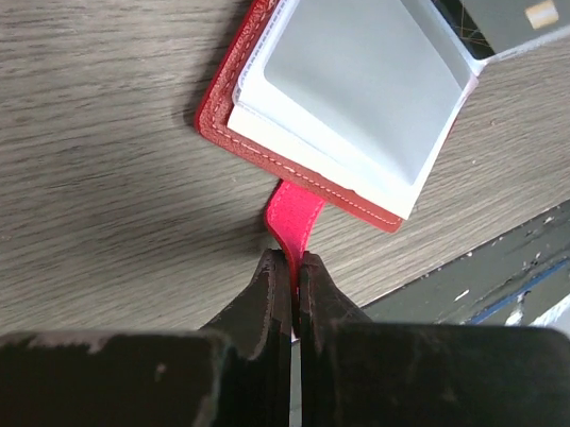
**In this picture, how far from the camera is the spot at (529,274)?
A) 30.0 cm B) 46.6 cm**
A) 30.0 cm

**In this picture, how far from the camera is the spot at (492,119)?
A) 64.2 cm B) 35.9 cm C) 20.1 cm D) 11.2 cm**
C) 20.1 cm

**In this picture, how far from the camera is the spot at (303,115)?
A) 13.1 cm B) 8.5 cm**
A) 13.1 cm

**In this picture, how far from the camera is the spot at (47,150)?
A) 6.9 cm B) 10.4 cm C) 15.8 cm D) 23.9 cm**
B) 10.4 cm

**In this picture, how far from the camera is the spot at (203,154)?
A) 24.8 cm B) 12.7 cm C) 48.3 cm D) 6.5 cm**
B) 12.7 cm

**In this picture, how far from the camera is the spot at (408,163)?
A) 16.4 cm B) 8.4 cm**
A) 16.4 cm

